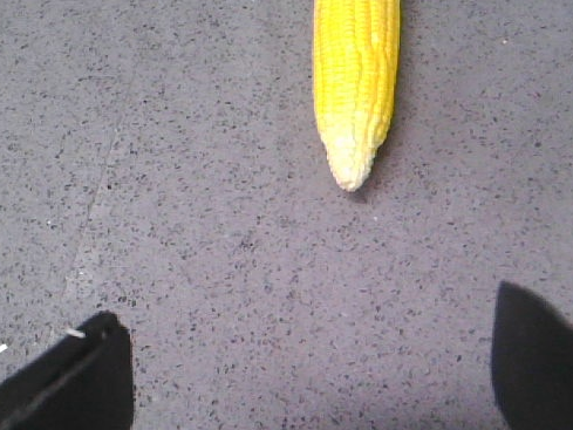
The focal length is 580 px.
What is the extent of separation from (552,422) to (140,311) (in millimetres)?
215

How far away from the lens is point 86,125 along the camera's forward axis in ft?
1.101

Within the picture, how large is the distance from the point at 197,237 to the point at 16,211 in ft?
0.318

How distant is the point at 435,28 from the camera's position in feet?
1.200

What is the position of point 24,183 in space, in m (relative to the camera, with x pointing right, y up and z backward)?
(-0.141, 0.017, -0.317)

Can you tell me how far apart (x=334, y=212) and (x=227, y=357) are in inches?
3.57

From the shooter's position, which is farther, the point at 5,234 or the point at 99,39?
the point at 99,39

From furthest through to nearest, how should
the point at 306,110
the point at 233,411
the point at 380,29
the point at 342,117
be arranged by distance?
the point at 306,110 > the point at 380,29 > the point at 342,117 > the point at 233,411

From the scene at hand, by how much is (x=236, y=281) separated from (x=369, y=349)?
0.071 meters

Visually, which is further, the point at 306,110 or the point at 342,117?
the point at 306,110

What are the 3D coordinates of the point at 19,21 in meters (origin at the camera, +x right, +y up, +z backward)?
(-0.175, 0.127, -0.382)

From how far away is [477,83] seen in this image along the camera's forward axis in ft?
1.116

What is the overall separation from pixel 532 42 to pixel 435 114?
0.088m

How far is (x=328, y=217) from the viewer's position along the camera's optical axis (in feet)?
0.980

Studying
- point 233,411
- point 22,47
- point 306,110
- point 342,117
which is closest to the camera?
point 233,411

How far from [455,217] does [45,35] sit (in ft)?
0.920

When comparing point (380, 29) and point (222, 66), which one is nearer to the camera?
point (380, 29)

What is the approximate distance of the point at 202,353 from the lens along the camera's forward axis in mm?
266

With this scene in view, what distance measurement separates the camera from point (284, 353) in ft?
0.866

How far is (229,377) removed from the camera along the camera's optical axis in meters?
0.260

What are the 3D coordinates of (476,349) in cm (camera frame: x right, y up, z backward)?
(8.5, -6.0, -26.1)

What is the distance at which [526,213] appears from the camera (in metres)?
0.294

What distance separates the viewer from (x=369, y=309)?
0.272m
